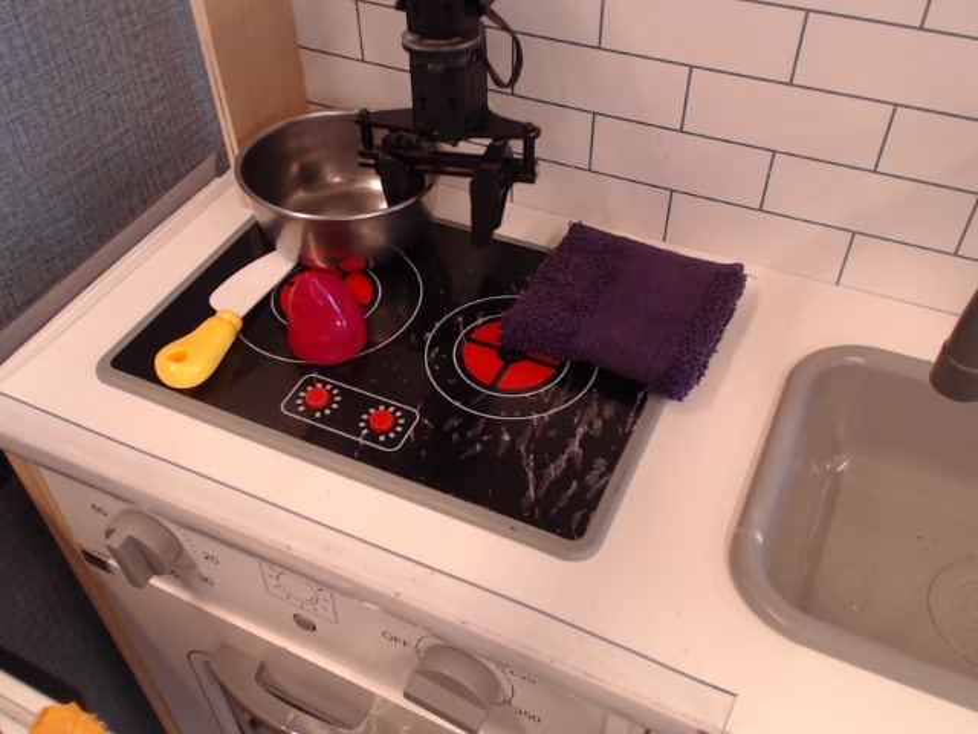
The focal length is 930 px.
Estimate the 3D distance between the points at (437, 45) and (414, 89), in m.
0.030
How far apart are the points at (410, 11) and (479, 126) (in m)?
0.067
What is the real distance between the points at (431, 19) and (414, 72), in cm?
2.9
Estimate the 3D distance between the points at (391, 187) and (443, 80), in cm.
6.9
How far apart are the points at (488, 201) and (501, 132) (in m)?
0.038
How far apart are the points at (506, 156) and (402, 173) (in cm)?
5.8
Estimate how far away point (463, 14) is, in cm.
46.1
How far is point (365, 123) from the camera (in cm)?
50.6
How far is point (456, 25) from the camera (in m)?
0.457
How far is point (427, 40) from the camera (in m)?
0.465
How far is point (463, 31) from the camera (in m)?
0.465
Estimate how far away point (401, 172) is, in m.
0.508
